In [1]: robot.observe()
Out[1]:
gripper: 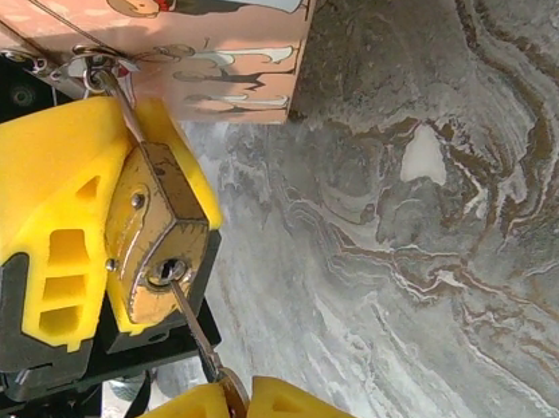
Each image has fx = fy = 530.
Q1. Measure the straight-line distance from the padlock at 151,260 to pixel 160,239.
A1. Approx. 0.006 m

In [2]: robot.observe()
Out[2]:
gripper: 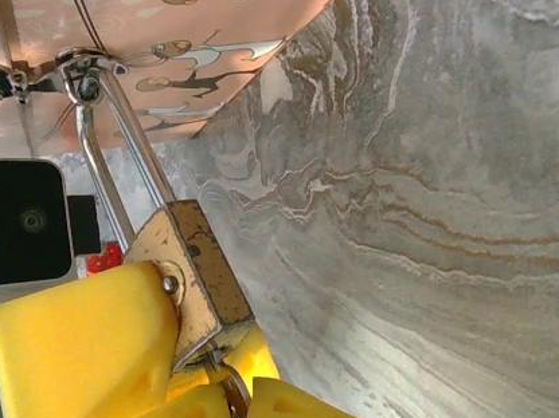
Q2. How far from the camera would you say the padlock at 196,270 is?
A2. Approx. 0.088 m

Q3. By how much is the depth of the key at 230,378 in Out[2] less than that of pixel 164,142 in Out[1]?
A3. 0.023 m

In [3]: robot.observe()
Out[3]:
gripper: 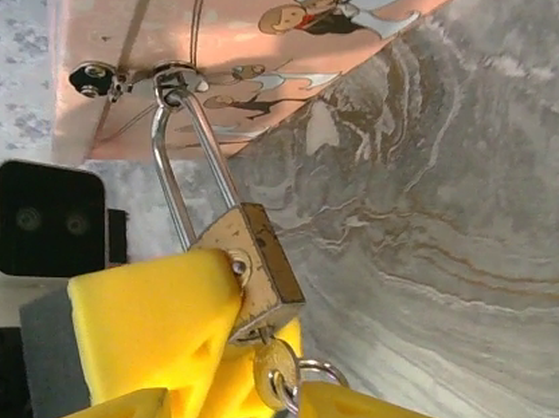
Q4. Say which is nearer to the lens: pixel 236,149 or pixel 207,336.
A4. Pixel 207,336

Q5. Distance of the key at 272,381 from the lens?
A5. Approx. 0.121 m

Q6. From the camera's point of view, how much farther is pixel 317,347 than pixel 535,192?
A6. Approx. 0.079 m

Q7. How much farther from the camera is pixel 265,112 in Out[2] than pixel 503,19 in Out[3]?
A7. 0.051 m

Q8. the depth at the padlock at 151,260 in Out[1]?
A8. Approx. 0.100 m

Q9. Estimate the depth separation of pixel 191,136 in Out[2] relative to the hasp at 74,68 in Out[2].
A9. Approx. 0.120 m

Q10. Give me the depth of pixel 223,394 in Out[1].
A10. Approx. 0.085 m

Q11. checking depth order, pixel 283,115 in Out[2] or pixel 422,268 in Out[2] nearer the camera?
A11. Pixel 422,268 in Out[2]

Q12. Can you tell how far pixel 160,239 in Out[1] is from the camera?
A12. Approx. 0.097 m

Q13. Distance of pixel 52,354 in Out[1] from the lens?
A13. Approx. 0.132 m

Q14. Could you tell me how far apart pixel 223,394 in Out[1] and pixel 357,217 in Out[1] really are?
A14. Approx. 0.118 m

